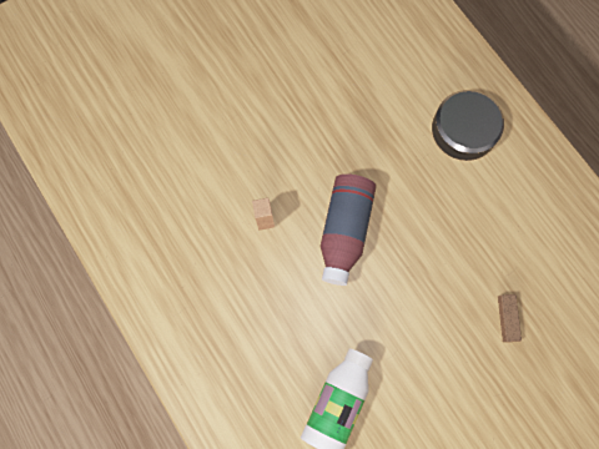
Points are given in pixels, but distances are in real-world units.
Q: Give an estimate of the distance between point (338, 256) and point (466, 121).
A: 23.5 centimetres
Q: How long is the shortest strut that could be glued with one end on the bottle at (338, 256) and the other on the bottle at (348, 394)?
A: 7.2 centimetres
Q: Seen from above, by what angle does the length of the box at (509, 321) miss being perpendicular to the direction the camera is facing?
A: 89 deg
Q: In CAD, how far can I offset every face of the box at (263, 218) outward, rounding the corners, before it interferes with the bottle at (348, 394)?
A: 17.0 centimetres
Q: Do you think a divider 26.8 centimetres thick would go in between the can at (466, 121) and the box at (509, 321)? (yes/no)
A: No
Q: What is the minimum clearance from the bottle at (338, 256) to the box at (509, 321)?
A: 17.0 centimetres
